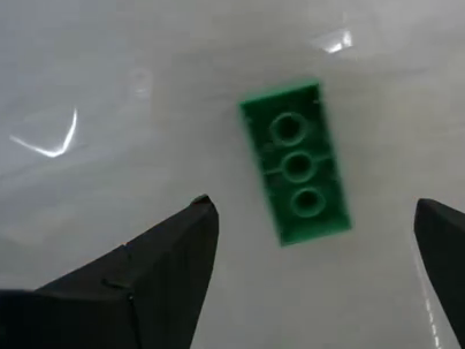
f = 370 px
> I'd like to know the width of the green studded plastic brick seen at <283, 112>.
Maybe 3.0 cm.
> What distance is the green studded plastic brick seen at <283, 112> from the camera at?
Approximately 14.0 cm.
